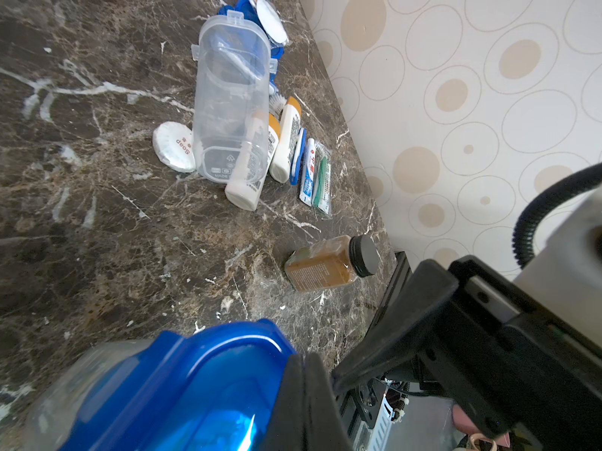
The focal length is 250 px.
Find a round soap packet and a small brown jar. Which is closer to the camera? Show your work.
Round soap packet: pixel (174, 146), depth ≈ 23.2 cm
Small brown jar: pixel (327, 263), depth ≈ 28.1 cm
Compare the depths: 23.2 < 28.1
Closer to the camera: round soap packet
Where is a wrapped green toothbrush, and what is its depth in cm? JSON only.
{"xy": [323, 176], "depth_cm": 41.2}
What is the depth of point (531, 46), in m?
0.453
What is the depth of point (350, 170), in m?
0.546
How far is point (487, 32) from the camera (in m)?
0.475
